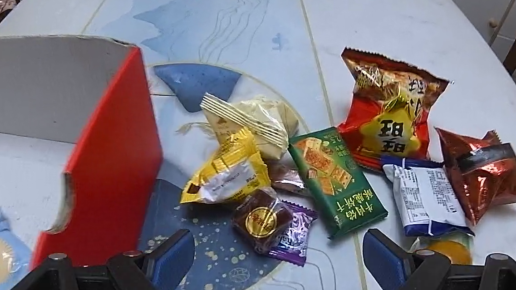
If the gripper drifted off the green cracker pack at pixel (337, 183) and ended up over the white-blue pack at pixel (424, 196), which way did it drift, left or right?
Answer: Right.
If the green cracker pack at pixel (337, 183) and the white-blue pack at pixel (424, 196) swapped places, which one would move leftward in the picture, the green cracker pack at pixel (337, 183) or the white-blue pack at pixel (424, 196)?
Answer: The white-blue pack.
